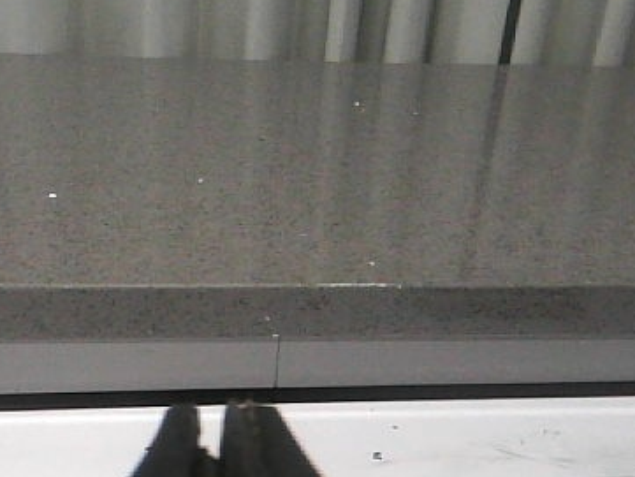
Now determine: the point at (303, 51) or the point at (222, 205), which is farther from the camera?
Answer:
the point at (303, 51)
How far is the point at (222, 205) from the point at (386, 173)? [cm]
Answer:
approx. 16.5 cm
Check: the point at (386, 173) nearer than 60 cm to camera? (Y/N)
Answer:
N
The point at (13, 187) from the point at (206, 41), distance? [cm]
Answer:
approx. 53.4 cm
Estimate depth: the point at (435, 73). [cm]
Answer:
approx. 111.8 cm
What's the range from the camera to the point at (152, 22)? [cm]
Answer:
approx. 107.8 cm
Need depth of the point at (13, 187) from the camera. [cm]
Answer:
approx. 66.8 cm
